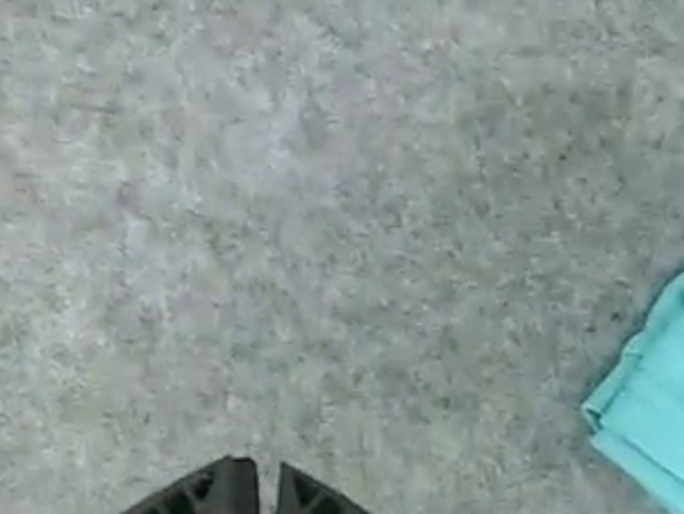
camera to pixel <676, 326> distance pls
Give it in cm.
28.1 cm

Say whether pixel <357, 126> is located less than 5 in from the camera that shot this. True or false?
false

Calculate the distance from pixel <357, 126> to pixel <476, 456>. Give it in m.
0.099 m

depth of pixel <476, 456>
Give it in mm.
288 mm

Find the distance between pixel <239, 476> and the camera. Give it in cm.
13.3 cm

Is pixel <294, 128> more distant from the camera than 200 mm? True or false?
true

